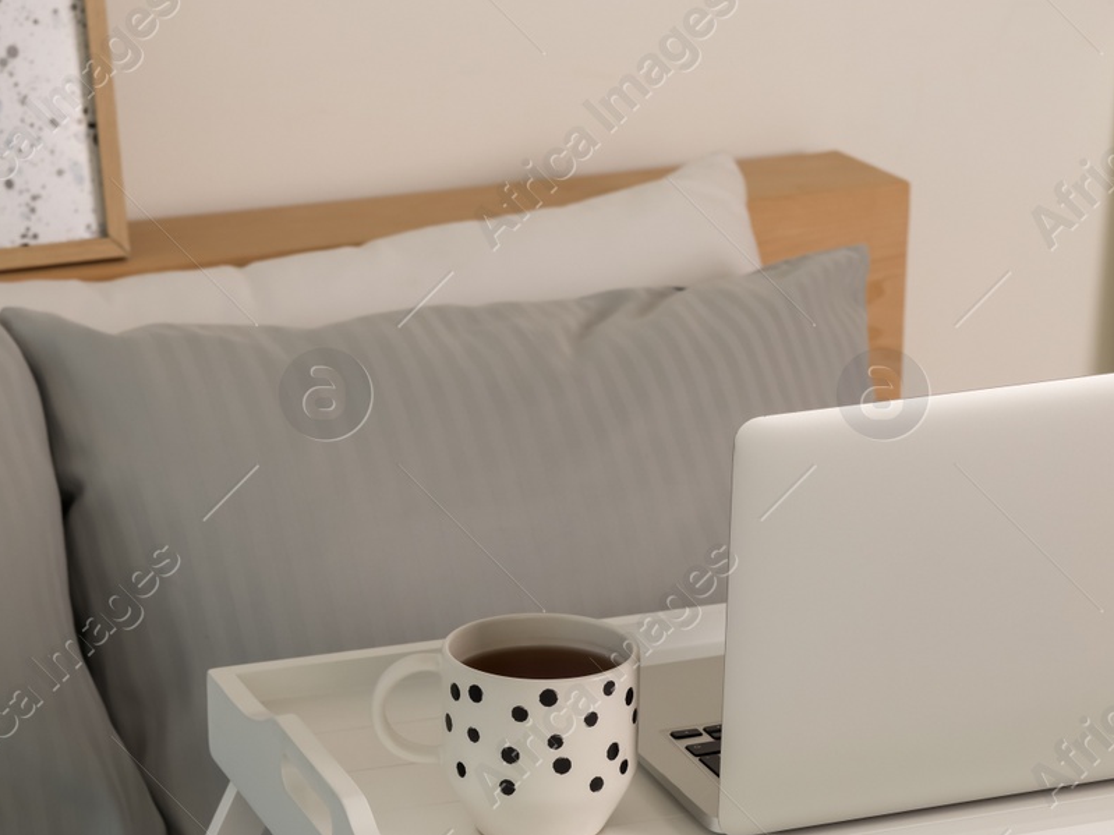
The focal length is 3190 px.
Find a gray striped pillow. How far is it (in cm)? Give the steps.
Pixel: (410, 470)
Edges: (75, 565), (865, 350)
Size in the image = sqrt((865 - 75)^2 + (565 - 350)^2) = 819 px
Real size: about 46.5 cm
Depth = focal length * real size / size in the image = 3190 * 46.5 / 819 = 181.1 cm
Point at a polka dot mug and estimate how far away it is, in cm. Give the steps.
Pixel: (527, 722)
Edges: (411, 654), (626, 785)
Size in the image = sqrt((626 - 411)^2 + (785 - 654)^2) = 252 px
Real size: about 11.5 cm
Depth = focal length * real size / size in the image = 3190 * 11.5 / 252 = 145.6 cm
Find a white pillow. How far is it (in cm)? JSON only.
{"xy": [332, 279], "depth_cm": 197.7}
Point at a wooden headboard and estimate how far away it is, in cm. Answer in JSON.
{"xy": [768, 190], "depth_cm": 216.9}
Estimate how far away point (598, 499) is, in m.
1.833
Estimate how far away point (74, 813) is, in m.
1.755
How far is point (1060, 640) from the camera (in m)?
1.466
